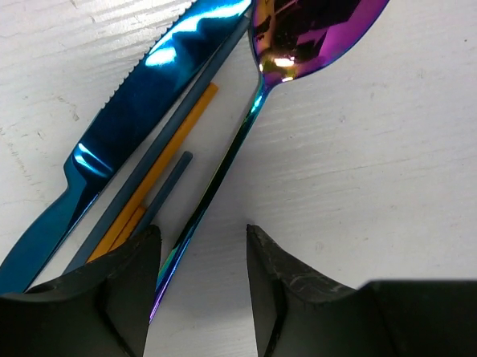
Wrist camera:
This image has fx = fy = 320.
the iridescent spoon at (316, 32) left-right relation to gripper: right
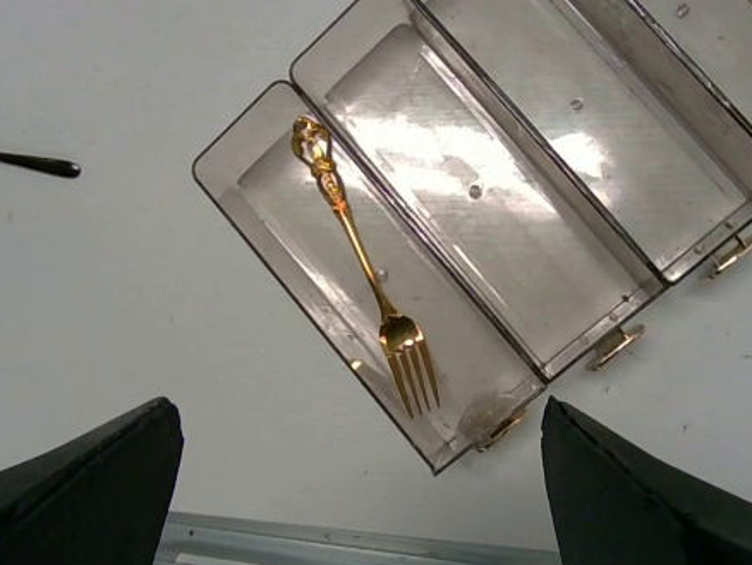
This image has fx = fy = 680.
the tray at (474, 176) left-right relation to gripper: right
